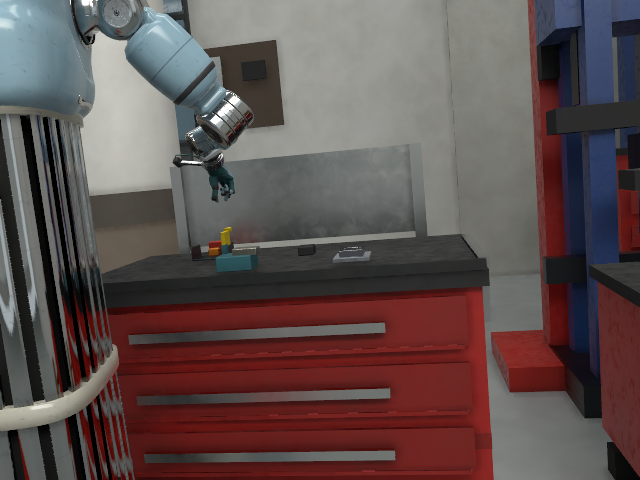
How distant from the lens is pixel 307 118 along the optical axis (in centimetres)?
561.4

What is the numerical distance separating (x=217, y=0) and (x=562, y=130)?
4238mm

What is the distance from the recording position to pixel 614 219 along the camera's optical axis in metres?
2.38

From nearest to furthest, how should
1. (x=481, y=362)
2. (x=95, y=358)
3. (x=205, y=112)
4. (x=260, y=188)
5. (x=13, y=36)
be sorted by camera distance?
(x=13, y=36) → (x=95, y=358) → (x=205, y=112) → (x=481, y=362) → (x=260, y=188)

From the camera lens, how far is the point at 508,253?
540.0cm

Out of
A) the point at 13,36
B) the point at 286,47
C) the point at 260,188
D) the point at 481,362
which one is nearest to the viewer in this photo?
the point at 13,36

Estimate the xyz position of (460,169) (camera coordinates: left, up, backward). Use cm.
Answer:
(-129.7, 65.1, -536.7)

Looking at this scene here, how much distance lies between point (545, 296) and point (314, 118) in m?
3.23

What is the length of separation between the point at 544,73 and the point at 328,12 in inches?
126.34

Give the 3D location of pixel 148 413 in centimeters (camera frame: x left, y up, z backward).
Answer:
(44.3, -44.8, -150.1)

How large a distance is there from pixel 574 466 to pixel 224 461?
1.31 meters

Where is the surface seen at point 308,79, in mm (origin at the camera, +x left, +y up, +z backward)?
(110, 1536, -5565)

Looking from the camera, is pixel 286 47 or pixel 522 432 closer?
pixel 522 432

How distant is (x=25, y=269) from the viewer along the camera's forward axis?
2.943 ft

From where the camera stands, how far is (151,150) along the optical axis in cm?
278.7

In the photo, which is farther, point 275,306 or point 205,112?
point 275,306

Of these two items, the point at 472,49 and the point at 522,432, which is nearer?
the point at 522,432

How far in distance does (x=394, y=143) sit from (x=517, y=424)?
11.591ft

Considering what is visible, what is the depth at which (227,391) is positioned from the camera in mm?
1451

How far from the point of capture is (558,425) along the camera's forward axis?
2378 mm

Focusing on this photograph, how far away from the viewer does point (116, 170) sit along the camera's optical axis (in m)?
2.71

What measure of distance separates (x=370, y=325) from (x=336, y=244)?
67.8 cm

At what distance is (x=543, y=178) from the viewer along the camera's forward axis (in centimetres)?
284.4
